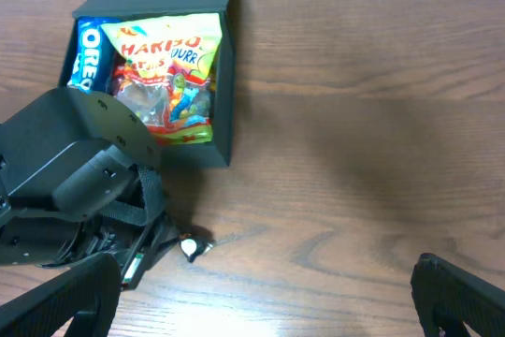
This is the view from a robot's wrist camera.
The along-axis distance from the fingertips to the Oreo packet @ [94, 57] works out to thirty centimetres.
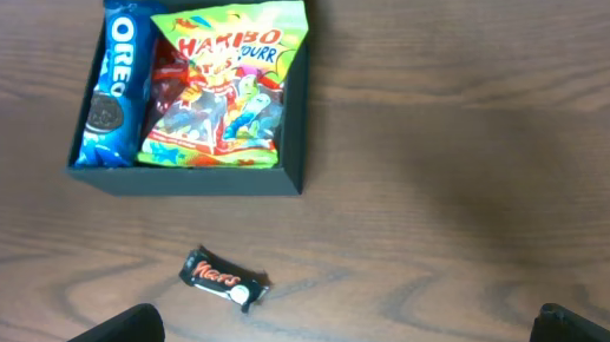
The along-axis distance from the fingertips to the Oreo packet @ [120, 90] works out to twenty-eight centimetres.
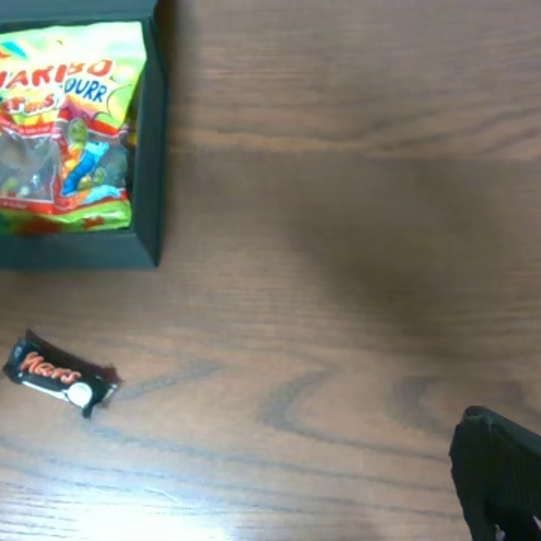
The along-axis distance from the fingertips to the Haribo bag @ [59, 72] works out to thirty-one centimetres.
